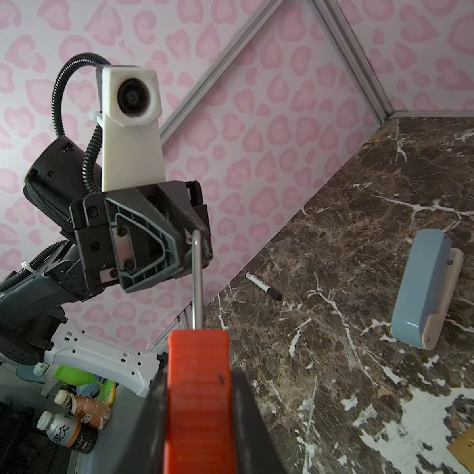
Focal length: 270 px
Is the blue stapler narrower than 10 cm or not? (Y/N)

Y

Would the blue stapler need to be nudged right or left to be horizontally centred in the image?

left

